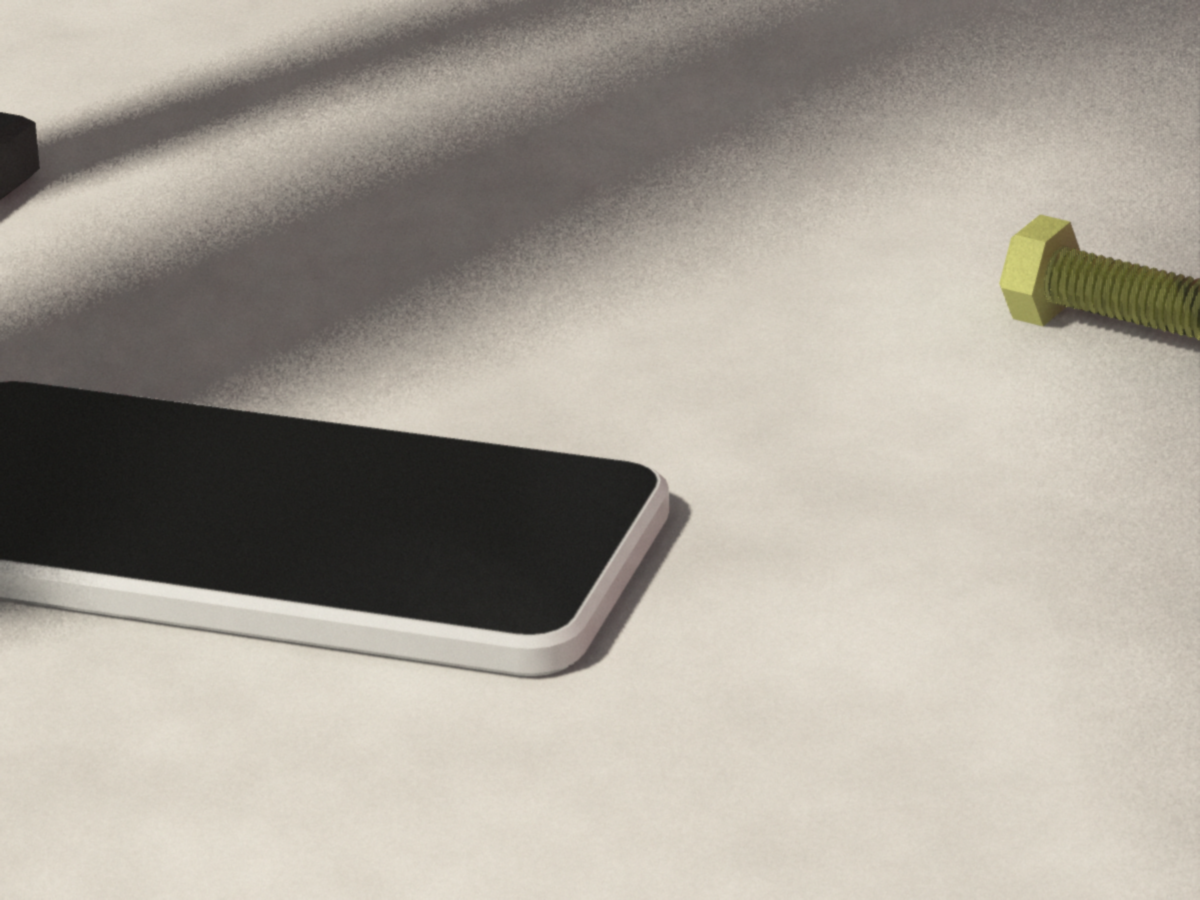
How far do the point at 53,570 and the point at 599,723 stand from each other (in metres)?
0.106

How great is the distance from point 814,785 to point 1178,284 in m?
0.174

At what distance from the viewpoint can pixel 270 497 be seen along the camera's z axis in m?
0.813

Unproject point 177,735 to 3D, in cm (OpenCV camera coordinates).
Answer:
(-7.2, 4.9, 75.7)

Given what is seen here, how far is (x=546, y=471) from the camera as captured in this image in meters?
0.819

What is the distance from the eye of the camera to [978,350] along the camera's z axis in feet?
2.872

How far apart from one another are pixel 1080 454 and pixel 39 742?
209 mm

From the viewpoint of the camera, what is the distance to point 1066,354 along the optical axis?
34.37 inches

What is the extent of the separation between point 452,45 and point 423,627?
0.272 meters

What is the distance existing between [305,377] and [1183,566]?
0.597 feet

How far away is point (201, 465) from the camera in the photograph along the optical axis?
82.4 centimetres

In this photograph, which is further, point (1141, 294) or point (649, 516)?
point (1141, 294)

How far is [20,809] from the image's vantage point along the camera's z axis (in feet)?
2.421

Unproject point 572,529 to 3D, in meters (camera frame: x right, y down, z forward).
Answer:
(-0.005, 0.014, 0.800)

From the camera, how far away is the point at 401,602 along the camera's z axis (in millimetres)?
778

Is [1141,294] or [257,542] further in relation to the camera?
[1141,294]

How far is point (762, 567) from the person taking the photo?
802 mm

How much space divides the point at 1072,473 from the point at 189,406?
0.168m

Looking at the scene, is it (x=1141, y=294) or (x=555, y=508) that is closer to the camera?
(x=555, y=508)

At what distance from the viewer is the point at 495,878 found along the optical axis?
717mm

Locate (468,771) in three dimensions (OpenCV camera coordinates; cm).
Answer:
(-2.2, 5.4, 74.5)
